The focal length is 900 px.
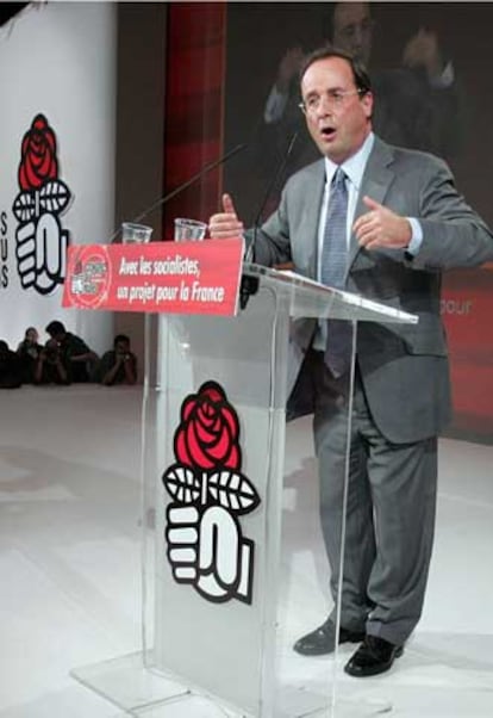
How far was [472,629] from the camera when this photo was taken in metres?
2.57

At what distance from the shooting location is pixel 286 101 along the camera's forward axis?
24.5ft

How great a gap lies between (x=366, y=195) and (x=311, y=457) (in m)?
0.60

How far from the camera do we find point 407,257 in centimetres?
188

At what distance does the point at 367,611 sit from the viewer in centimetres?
222

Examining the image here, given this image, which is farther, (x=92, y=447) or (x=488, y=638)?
(x=92, y=447)

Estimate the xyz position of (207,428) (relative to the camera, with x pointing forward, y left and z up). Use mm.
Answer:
(1795, 77, -139)

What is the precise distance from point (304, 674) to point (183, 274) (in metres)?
0.93

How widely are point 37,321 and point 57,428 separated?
374cm

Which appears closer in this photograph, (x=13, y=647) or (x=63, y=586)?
(x=13, y=647)

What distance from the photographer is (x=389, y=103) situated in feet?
21.1

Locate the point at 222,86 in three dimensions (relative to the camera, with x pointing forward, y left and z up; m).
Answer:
(8.36, 0.23, 2.54)

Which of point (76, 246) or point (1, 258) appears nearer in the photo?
point (76, 246)

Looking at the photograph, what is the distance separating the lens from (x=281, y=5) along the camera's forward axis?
7.47 m

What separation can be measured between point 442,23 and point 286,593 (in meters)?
5.37

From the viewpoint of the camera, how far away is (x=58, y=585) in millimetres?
2818

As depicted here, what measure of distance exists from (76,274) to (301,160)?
5.35 meters

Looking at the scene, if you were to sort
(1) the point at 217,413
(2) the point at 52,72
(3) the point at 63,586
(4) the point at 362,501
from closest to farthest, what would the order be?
(1) the point at 217,413 → (4) the point at 362,501 → (3) the point at 63,586 → (2) the point at 52,72

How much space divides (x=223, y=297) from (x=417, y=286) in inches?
27.7

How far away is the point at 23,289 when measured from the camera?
381 inches

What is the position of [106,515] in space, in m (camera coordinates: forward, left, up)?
(3.76, 0.59, -0.66)

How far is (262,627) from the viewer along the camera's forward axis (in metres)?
1.71

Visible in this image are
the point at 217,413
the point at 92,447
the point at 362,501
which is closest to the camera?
the point at 217,413
